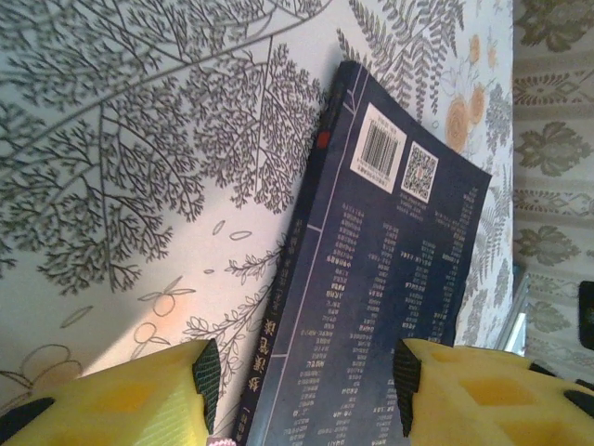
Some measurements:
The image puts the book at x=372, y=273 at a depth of 16.8 cm.
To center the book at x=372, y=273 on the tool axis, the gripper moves 3.1 cm to the right and 2.2 cm down.
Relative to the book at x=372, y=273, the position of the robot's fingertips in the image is lower.
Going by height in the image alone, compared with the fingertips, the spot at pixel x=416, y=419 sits lower.
